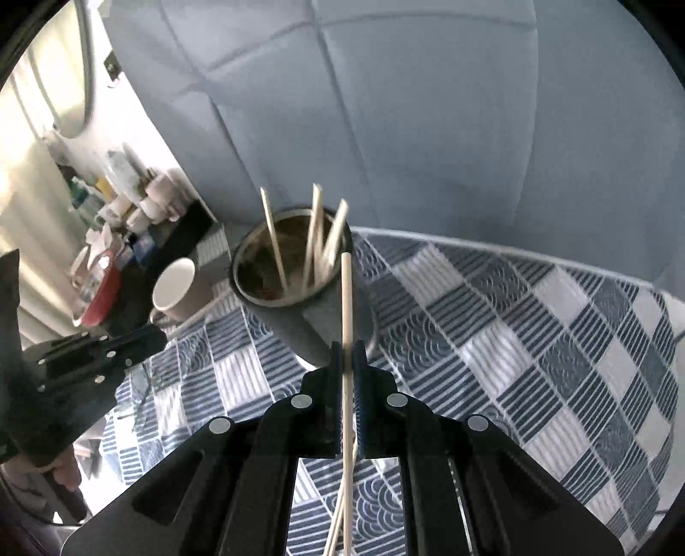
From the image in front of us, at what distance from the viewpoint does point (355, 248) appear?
16.27 inches

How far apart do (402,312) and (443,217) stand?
0.146 metres

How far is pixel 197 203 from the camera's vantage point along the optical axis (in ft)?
1.695

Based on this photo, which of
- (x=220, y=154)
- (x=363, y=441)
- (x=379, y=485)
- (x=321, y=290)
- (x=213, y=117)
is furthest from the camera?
(x=220, y=154)

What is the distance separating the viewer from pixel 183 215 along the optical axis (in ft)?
1.620

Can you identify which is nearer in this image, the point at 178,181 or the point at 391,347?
the point at 391,347

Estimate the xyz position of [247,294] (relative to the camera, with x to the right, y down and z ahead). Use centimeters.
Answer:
(-7.3, 0.8, 19.8)

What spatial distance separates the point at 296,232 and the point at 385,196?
16.3cm

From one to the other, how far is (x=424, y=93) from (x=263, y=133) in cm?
22.4

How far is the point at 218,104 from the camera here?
0.286m

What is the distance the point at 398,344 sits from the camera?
31.3 cm

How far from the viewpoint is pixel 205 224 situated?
0.549m

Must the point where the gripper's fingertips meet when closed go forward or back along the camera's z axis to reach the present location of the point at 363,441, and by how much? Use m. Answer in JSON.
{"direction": "back", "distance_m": 0.066}

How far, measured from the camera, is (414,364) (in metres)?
0.293

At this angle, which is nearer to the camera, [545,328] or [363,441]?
[363,441]

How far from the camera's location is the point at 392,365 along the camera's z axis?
0.300 m

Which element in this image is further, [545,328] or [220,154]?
[220,154]

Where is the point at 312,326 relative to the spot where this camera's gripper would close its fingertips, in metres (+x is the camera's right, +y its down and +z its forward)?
(-0.024, -0.003, 0.082)

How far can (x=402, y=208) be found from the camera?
0.359 meters

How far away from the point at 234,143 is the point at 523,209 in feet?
1.399

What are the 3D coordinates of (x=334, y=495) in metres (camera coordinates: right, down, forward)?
(-0.008, 0.233, 0.225)

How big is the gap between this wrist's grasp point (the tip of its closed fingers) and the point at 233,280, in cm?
12.7

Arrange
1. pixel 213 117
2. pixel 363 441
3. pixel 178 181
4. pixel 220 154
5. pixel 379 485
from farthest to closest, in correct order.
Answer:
1. pixel 178 181
2. pixel 220 154
3. pixel 213 117
4. pixel 379 485
5. pixel 363 441

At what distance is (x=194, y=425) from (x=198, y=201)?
1.519ft

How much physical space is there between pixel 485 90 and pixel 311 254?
241 millimetres

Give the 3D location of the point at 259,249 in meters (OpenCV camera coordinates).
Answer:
(-0.077, -0.033, 0.239)

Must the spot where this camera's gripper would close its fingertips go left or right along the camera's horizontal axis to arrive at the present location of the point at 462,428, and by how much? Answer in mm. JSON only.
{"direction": "right", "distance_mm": 32}
